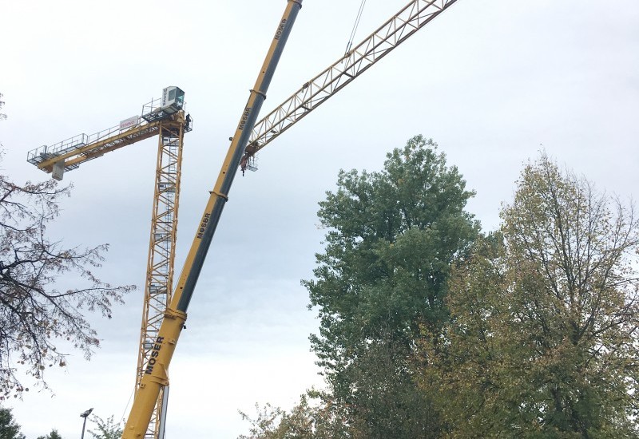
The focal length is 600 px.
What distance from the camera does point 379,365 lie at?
28.7m

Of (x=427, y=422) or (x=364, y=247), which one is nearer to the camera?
(x=427, y=422)

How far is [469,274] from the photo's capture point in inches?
1123

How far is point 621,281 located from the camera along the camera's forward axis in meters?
24.7

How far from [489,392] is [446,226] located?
13855 mm

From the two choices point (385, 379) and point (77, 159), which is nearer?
point (385, 379)

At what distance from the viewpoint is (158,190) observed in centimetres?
5375

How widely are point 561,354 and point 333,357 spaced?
17.2 metres

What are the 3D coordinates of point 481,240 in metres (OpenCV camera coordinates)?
(8.01, 1.05, 29.84)

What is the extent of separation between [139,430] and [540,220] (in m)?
18.8

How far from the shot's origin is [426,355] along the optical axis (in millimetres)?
31734

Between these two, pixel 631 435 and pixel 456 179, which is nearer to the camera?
pixel 631 435

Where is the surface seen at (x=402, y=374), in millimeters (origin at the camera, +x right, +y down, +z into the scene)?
(4197, 7888, 30609)

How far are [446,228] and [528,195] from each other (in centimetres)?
1013

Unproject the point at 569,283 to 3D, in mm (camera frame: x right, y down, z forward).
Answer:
(10494, 2695, 25266)

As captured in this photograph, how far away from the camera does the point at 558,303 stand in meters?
23.9

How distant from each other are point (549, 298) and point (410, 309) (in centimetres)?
1192

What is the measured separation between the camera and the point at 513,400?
23.8 m

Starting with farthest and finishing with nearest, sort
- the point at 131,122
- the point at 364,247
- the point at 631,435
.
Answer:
the point at 131,122
the point at 364,247
the point at 631,435

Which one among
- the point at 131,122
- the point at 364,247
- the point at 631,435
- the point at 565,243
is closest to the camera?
the point at 631,435

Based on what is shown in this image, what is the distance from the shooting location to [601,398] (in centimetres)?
2214

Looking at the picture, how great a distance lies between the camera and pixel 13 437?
52.7 meters

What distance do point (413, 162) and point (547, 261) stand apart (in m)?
15.7
